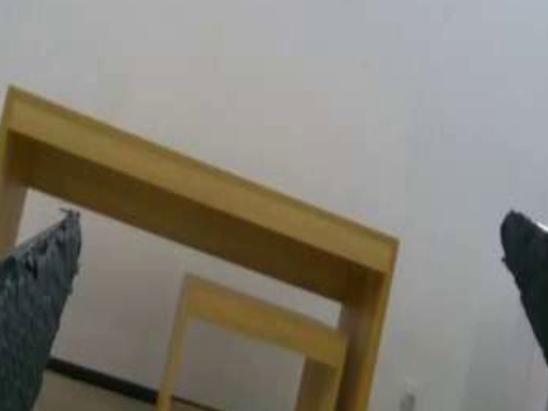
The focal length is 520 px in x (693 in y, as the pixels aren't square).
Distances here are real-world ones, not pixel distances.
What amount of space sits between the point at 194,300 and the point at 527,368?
4.370 feet

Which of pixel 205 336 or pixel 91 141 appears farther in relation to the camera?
pixel 205 336

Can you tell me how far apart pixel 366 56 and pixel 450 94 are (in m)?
0.421

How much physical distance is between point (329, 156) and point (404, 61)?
0.482 meters

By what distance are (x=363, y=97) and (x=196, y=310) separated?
112.9 centimetres

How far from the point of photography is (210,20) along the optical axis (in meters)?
2.189

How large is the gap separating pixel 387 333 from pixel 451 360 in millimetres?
334

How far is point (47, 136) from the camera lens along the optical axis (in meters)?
1.506

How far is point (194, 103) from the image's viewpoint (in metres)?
2.165

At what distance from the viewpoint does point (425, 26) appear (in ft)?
7.849

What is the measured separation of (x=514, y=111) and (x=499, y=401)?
1.031m

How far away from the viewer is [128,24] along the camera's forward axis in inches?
83.43

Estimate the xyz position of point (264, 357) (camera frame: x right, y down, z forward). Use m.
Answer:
(-0.050, 0.491, 2.194)

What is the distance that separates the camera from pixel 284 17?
225.5cm

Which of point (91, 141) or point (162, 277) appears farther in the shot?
point (162, 277)

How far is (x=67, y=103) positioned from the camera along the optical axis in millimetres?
2058

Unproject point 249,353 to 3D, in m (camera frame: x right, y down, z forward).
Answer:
(-0.114, 0.478, 2.180)

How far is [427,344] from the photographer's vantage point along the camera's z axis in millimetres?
2363

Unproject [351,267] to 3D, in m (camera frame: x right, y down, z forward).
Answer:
(0.273, 0.168, 1.855)

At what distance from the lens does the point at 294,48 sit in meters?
2.261
